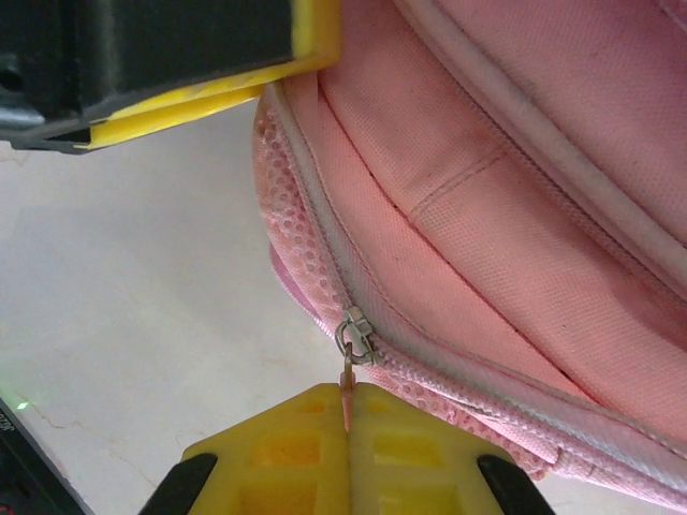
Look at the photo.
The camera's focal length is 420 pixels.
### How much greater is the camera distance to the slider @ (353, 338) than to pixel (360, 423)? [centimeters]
3.6 centimeters

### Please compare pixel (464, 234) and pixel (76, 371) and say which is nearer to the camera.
pixel (464, 234)

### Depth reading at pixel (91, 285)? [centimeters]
23.9 centimeters

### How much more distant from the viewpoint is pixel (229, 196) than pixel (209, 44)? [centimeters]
12.9 centimeters

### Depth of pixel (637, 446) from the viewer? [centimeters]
9.5 centimeters

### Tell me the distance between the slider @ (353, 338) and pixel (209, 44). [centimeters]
7.4 centimeters

